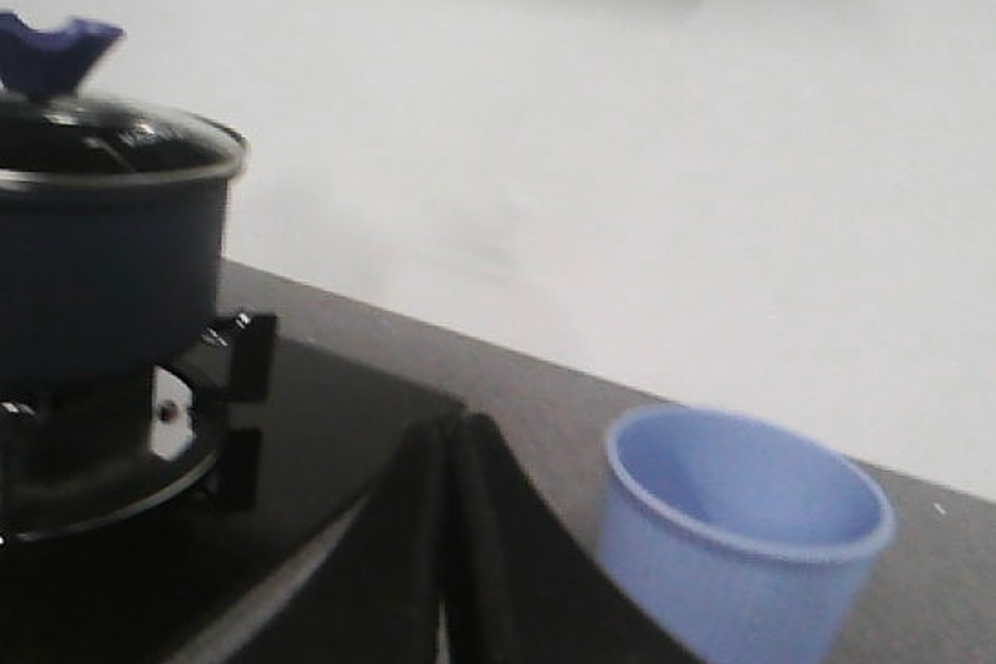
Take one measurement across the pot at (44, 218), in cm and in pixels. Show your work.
Real size ~ 14.3 cm
Opposite edges: (54, 32), (54, 388)
Apparent size = 388 - 32 = 356 px
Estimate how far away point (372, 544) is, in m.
0.082
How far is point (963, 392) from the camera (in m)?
0.486
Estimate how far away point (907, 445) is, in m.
0.504
